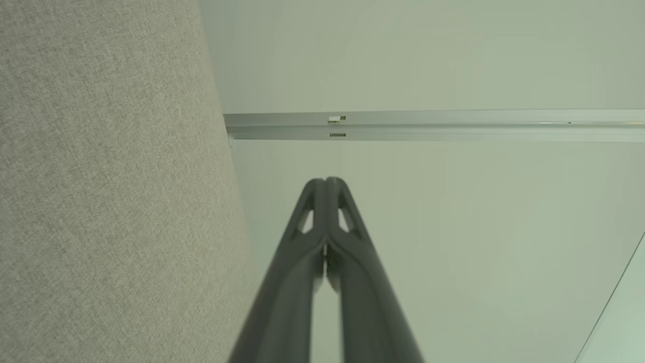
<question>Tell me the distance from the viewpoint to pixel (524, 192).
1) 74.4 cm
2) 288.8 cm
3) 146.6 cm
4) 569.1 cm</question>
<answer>1</answer>
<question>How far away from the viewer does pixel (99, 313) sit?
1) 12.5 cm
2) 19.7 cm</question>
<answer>2</answer>
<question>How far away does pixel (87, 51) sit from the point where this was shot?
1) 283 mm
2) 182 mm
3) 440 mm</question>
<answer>2</answer>
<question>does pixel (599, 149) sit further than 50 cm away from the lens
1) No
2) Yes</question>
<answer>2</answer>
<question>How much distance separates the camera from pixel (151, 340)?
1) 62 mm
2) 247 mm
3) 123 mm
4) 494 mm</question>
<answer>2</answer>
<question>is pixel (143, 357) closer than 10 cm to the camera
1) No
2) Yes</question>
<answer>1</answer>
